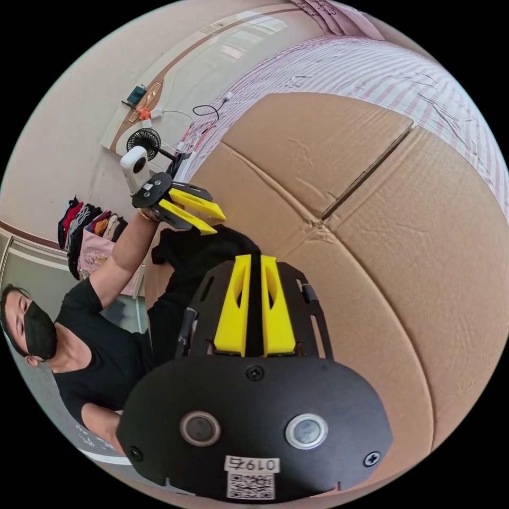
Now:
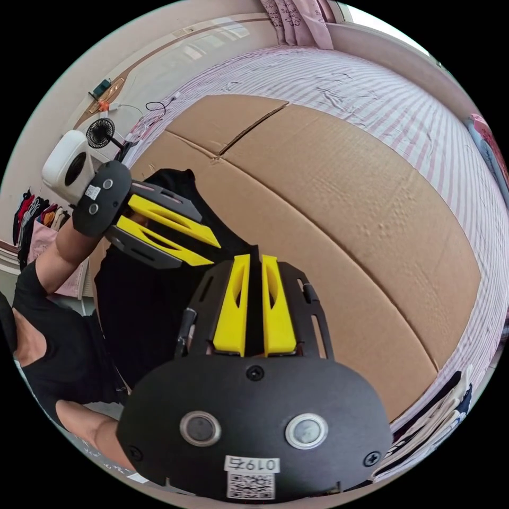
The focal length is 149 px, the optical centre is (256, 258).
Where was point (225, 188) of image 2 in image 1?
[335, 305]
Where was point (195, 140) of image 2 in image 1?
[271, 171]
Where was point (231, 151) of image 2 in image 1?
[346, 217]
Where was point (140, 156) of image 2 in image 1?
[195, 173]
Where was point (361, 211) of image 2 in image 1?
out of view
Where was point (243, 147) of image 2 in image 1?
[368, 214]
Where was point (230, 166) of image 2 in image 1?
[346, 258]
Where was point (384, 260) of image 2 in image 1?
out of view
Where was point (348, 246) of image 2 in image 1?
out of view
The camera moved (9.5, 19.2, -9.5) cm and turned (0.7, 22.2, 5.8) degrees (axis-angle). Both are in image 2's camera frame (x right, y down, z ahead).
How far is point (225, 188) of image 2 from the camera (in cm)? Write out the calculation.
Same point in image 1: (335, 305)
Lens distortion: too large to triangulate
Depth ≈ 27.7 cm
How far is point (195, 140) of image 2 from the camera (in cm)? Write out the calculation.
Same point in image 1: (271, 171)
Lens distortion: too large to triangulate
Depth ≈ 34.5 cm
